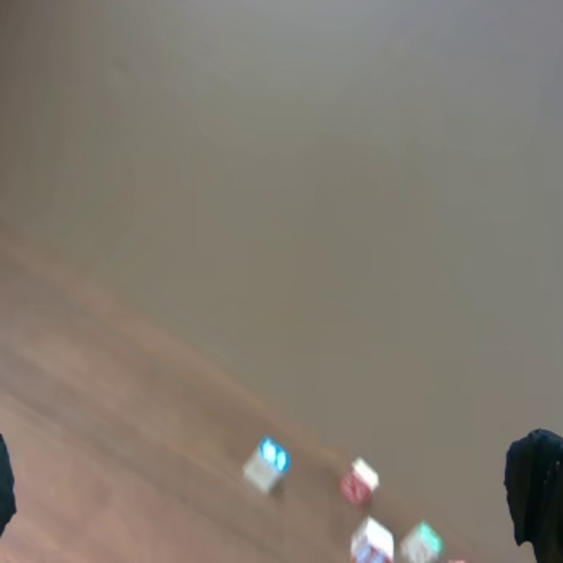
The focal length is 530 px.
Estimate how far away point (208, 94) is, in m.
0.603
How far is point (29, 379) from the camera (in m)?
0.449
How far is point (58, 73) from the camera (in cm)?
62.5
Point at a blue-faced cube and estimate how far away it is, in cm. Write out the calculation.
Location: (265, 468)
Edge pixels: (254, 483), (281, 447)
Size in pixels = √((281 − 254)² + (483 − 447)²) = 45 px
Real size ≈ 4.3 cm
Depth = focal length × real size / size in pixels = 530 × 4.3 / 45 = 50.6 cm
